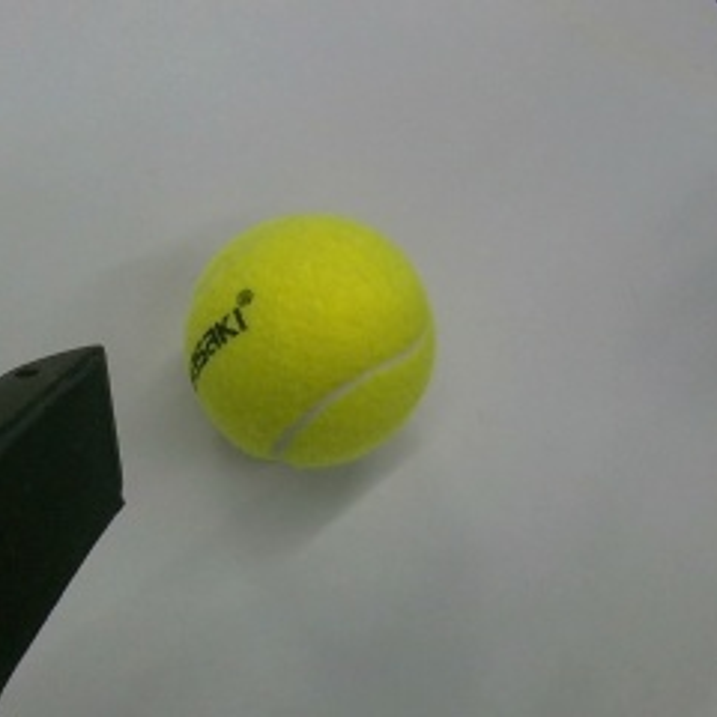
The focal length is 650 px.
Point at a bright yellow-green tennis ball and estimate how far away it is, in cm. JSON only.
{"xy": [309, 348], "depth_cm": 14.3}
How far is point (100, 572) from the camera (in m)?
0.165
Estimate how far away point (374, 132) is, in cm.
26.5
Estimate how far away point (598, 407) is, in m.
0.242
